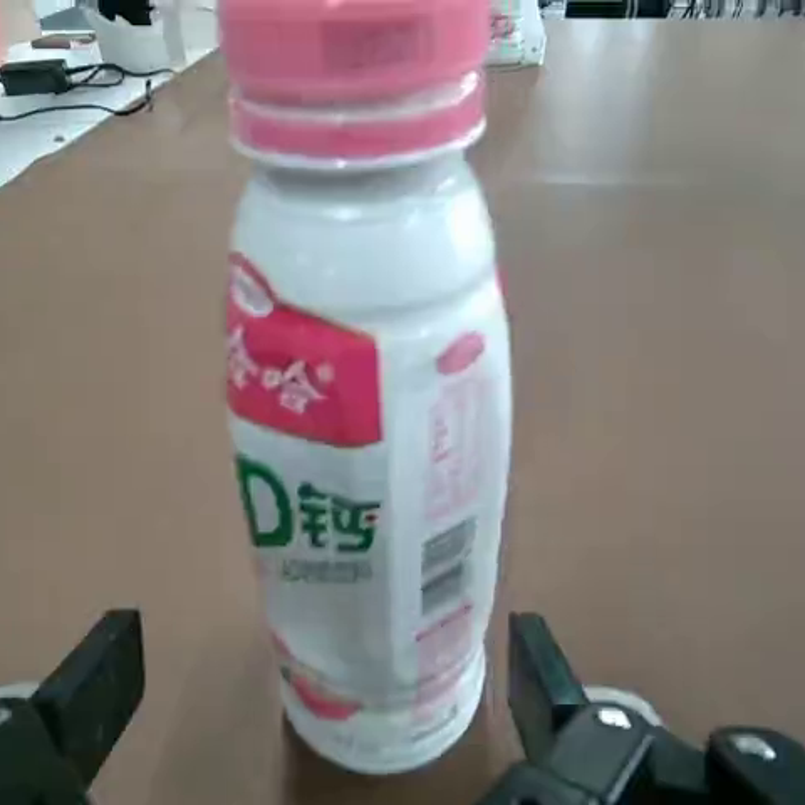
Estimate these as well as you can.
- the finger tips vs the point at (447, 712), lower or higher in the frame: higher
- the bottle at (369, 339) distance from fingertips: 3.2 in
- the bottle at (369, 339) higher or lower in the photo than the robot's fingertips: higher
